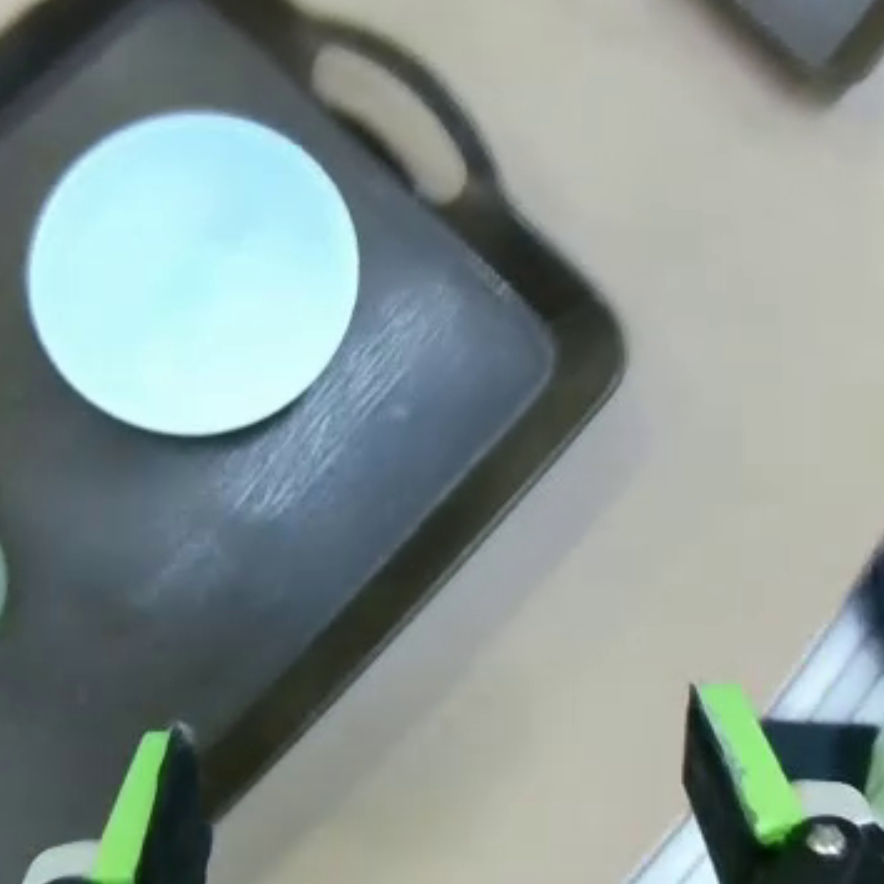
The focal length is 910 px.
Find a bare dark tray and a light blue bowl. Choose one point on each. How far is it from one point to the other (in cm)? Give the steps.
Bare dark tray: pixel (208, 583), depth ≈ 34.3 cm
Light blue bowl: pixel (196, 253), depth ≈ 30.5 cm
Difference in the image plane ≈ 12.1 cm
Depth difference = 34.3 - 30.5 = 3.8 cm
Total distance = sqrt(difference in the image plane^2 + depth difference^2) = sqrt(12.1^2 + 3.8^2) = 12.7 cm
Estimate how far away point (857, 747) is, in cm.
52.2
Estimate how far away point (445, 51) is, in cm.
39.0
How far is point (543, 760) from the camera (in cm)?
35.7
